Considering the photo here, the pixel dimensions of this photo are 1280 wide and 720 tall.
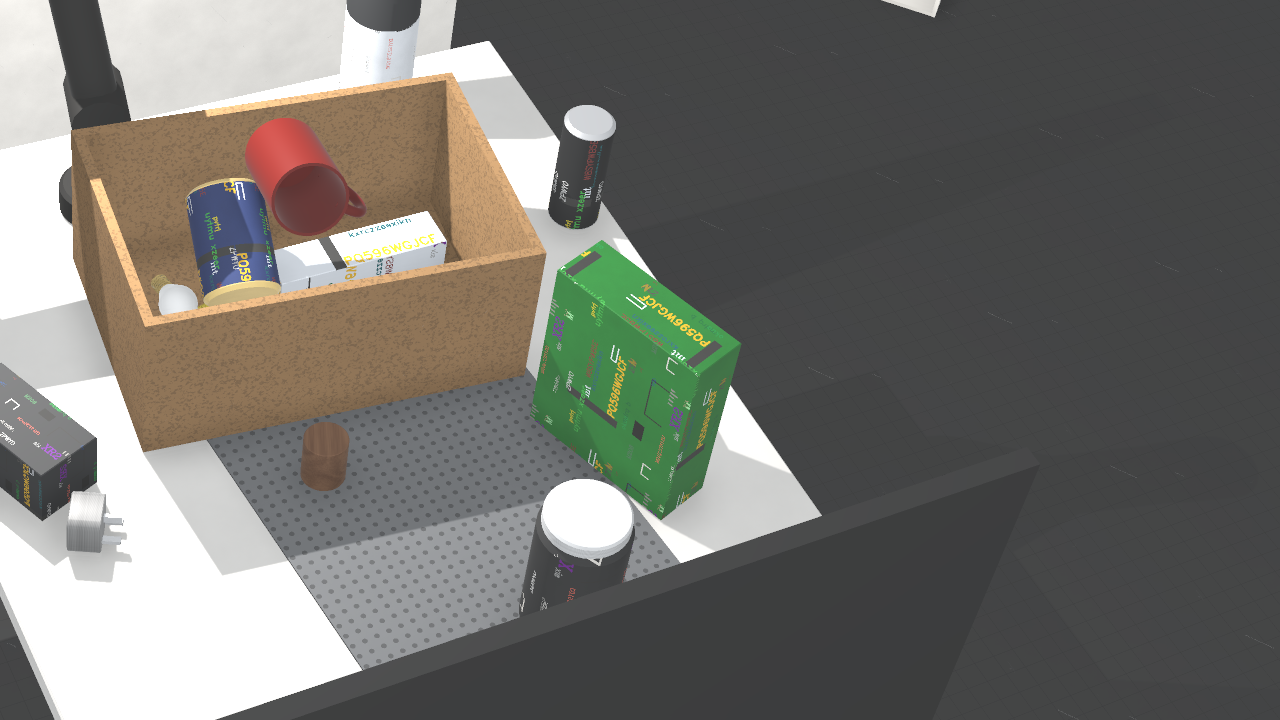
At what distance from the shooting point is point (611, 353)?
2.257m

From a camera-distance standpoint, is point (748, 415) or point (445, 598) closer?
point (445, 598)

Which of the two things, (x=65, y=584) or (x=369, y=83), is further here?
(x=369, y=83)

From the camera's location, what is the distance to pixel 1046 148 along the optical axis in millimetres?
4040

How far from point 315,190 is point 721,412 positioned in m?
0.443

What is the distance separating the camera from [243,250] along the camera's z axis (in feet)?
7.641

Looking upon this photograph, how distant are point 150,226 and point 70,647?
48.5cm

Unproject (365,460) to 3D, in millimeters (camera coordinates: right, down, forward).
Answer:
(-258, 94, 2328)

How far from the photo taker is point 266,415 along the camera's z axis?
232.4cm

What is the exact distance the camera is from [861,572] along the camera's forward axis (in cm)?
202.7

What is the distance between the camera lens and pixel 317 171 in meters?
2.375

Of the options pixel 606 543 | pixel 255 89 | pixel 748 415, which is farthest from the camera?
pixel 255 89

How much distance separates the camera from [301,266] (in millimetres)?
2426

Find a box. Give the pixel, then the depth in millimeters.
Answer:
(362,253), 2451 millimeters

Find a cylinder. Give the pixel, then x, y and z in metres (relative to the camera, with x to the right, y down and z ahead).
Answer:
(324, 456), at (-0.287, 0.088, 2.259)

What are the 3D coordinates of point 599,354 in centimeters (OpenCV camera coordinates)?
(-3.7, -0.5, 227.0)

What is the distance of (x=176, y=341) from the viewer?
2.200m

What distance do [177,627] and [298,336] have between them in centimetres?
28.6

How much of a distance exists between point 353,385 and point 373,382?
0.79 inches
